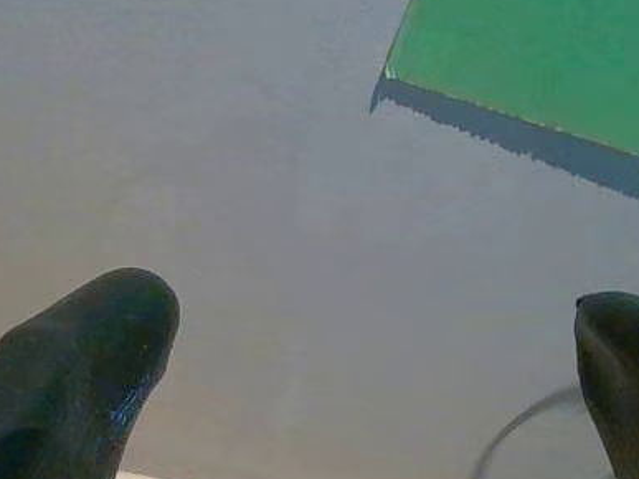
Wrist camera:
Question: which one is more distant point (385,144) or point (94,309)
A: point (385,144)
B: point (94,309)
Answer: A

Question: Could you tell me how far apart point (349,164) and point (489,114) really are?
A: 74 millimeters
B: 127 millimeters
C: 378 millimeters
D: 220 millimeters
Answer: A

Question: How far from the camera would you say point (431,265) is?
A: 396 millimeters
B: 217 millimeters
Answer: A

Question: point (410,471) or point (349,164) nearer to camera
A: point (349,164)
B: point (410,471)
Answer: A

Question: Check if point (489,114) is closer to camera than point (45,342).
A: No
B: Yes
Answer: A

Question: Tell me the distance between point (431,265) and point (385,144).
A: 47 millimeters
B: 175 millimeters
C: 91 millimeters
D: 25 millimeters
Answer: C

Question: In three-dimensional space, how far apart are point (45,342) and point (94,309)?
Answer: 10 millimeters.

